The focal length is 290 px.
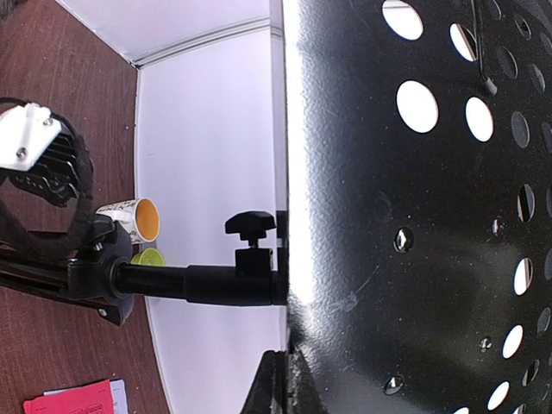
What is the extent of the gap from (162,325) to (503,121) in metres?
0.762

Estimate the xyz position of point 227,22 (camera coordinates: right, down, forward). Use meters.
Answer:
(-0.146, -0.503, 0.693)

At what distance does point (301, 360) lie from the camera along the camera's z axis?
3.17 inches

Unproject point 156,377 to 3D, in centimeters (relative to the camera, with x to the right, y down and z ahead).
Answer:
(-30.8, 42.9, 59.7)

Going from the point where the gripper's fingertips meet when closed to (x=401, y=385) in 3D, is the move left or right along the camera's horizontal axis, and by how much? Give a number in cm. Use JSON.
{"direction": "right", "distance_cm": 5.1}

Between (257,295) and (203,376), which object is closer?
(257,295)

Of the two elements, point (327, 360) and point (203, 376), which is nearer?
point (327, 360)

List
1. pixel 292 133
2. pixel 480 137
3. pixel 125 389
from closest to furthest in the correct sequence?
pixel 292 133 < pixel 480 137 < pixel 125 389

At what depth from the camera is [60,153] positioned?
0.121 meters

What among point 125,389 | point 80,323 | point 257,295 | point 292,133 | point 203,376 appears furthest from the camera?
point 203,376

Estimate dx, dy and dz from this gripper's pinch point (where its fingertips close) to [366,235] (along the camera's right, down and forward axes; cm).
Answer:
(2.8, -4.4, 0.4)

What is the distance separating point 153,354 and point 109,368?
0.169 m

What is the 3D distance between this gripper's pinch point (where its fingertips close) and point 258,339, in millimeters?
591

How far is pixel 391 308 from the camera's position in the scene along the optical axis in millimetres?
99

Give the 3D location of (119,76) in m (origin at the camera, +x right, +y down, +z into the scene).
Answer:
(-0.423, -0.338, 0.640)

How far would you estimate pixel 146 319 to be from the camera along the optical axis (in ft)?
2.051

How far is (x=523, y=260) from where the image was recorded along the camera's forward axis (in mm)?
122

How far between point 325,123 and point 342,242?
39 mm

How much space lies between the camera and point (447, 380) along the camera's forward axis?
4.33 inches

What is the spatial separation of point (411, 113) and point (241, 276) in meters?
0.108

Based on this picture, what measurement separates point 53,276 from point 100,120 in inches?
21.01

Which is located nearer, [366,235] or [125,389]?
[366,235]

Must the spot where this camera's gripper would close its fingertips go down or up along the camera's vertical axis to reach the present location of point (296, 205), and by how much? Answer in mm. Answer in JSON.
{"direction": "up", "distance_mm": 54}

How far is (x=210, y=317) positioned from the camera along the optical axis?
2.114 ft

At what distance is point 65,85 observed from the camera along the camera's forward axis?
0.449 metres

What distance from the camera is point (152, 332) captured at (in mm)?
640

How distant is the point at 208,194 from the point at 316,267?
62.0cm
